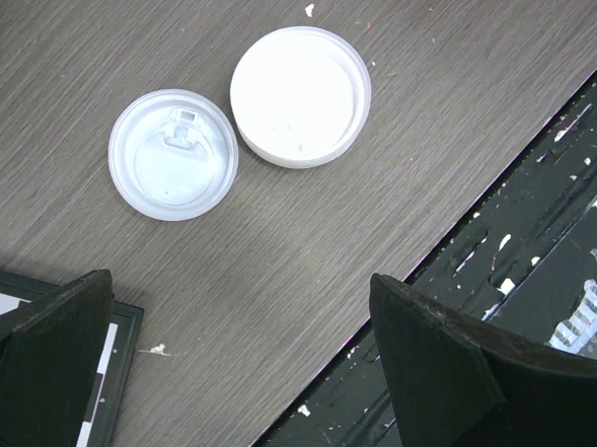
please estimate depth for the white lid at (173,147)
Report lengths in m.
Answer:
0.321 metres
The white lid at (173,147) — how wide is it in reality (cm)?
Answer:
9.1 centimetres
